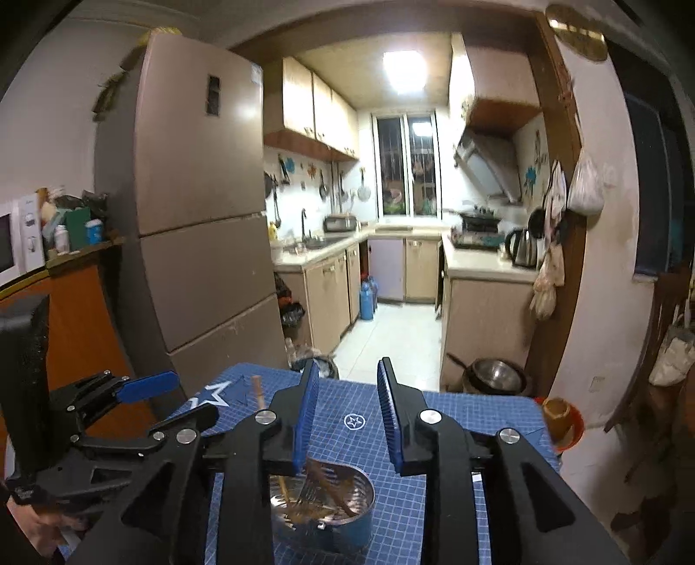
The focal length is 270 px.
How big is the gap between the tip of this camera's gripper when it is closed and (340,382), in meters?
0.490

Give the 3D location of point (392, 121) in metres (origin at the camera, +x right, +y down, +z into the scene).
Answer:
(0.559, -2.118, 2.728)

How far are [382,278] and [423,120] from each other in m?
2.015

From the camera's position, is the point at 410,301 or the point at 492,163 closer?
the point at 492,163

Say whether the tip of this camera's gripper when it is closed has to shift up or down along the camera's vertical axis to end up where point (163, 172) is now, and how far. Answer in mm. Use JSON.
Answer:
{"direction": "up", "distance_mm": 386}

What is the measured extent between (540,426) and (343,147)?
2.648m

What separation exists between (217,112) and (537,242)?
5.181ft

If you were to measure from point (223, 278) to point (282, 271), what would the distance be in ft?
2.331

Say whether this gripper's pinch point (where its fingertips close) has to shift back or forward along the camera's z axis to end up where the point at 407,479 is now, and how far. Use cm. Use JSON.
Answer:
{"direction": "forward", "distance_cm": 20.5}

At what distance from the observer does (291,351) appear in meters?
1.553

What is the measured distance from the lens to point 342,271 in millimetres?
2090

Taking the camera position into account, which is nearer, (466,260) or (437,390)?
(466,260)

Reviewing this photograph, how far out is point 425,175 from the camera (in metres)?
2.918

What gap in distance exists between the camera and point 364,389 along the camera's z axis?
1.846 ft

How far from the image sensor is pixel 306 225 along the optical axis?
238.7 centimetres

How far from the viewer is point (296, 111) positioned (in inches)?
59.46

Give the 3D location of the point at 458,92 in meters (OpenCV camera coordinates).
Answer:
(0.797, -1.450, 1.369)

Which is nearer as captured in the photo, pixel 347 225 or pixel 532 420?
pixel 532 420

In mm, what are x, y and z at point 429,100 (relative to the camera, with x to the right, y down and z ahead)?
(925, -2169, 2283)

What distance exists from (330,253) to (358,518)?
5.753 ft

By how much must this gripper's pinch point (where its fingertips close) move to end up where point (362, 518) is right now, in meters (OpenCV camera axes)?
(0.014, 0.174, 0.059)

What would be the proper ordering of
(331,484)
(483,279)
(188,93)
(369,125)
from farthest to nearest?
(369,125), (483,279), (188,93), (331,484)

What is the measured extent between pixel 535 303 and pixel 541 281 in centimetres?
11.3

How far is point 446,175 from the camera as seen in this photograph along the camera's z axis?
2.749 meters

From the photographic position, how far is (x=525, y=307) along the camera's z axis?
115.4 cm

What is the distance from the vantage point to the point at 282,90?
1326 mm

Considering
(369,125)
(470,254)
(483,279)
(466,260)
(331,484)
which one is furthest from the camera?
(369,125)
